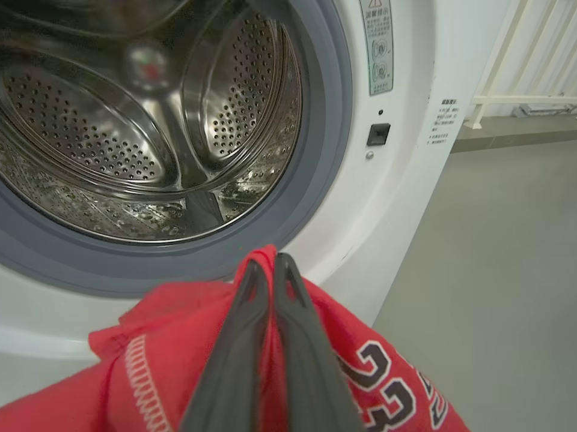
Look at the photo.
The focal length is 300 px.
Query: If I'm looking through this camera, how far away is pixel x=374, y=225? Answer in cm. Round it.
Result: 34cm or so.
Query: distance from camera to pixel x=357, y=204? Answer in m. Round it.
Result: Looks like 0.33m.
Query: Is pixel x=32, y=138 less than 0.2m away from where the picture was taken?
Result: No.
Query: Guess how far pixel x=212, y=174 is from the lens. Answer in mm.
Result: I'd say 563mm.
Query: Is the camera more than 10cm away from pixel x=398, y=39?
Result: Yes.
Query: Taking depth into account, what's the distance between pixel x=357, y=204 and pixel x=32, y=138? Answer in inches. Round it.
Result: I'd say 19in.
